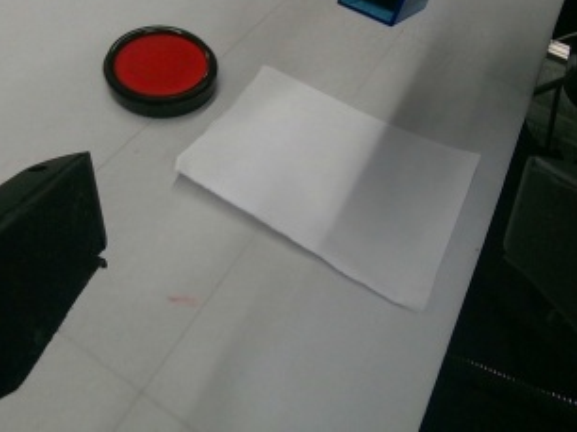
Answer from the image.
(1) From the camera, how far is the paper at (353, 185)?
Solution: About 0.235 meters.
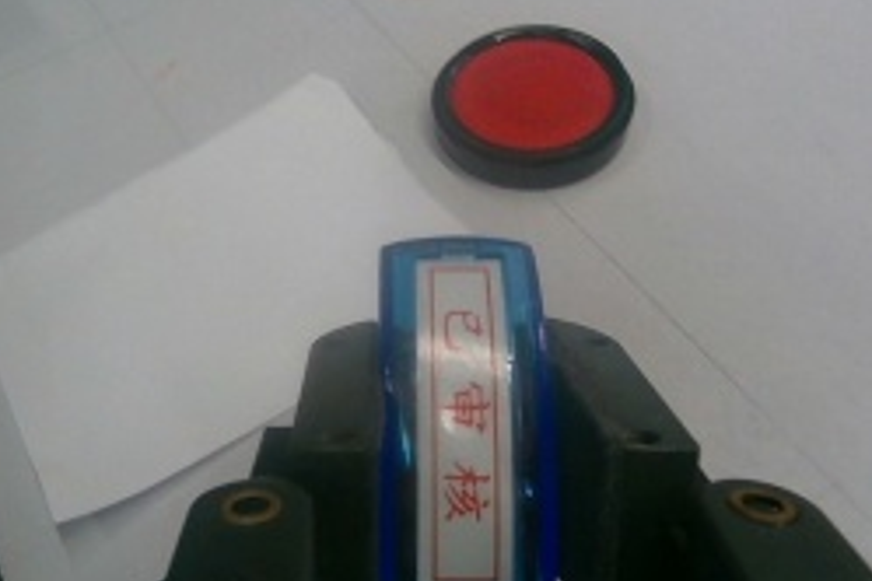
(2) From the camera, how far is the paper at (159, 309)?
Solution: About 0.246 meters.
